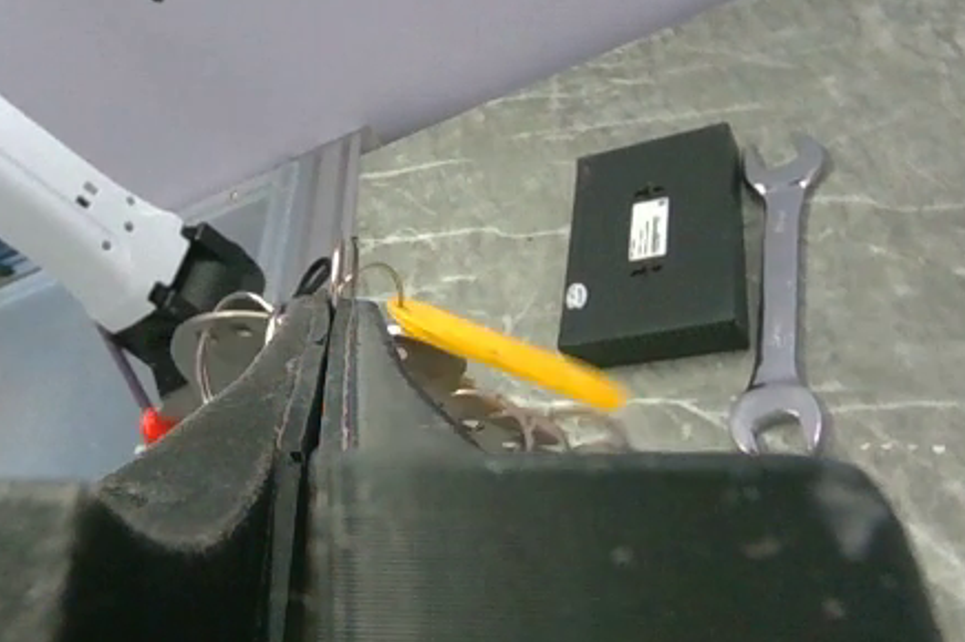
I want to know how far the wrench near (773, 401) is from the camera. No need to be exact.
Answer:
That's 47 centimeters.
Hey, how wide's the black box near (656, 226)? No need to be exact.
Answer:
Around 10 centimeters across.
